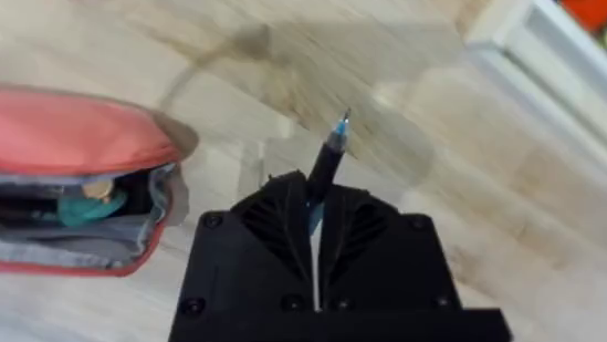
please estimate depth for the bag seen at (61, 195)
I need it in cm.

approximately 26.2 centimetres

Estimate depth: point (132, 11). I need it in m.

approximately 0.268 metres

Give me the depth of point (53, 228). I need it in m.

approximately 0.254 metres

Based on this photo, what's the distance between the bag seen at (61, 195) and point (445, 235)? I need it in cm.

approximately 28.8 centimetres

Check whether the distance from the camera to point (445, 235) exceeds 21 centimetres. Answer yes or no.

yes

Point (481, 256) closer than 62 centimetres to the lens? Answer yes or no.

yes

